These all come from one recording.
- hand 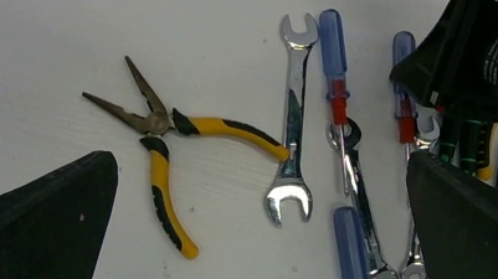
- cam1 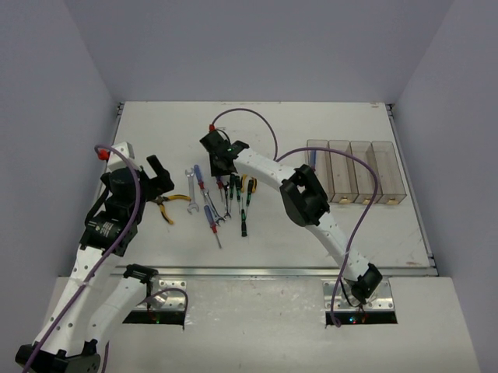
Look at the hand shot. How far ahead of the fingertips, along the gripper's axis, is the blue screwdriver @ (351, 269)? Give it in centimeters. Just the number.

5.7

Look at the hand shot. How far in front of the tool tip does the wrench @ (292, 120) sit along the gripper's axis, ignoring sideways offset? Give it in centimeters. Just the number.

16.3

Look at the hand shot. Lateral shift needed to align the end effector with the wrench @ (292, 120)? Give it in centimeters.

right by 1.7

